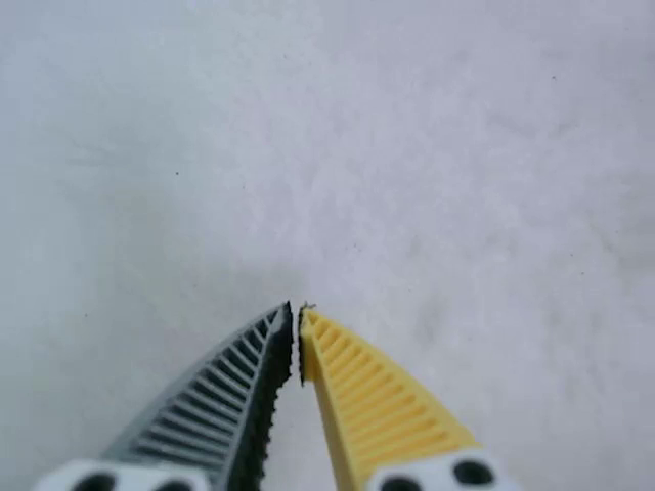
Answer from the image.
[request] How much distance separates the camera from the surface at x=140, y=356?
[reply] approximately 16.3 centimetres
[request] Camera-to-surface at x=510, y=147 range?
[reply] approximately 16.1 centimetres
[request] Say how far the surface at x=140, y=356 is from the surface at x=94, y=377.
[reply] approximately 1.8 centimetres
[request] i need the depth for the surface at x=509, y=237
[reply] approximately 15.3 centimetres
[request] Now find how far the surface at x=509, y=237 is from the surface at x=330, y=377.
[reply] approximately 8.5 centimetres
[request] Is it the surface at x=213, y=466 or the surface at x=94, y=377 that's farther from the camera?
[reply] the surface at x=94, y=377
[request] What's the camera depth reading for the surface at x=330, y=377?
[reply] approximately 10.0 centimetres
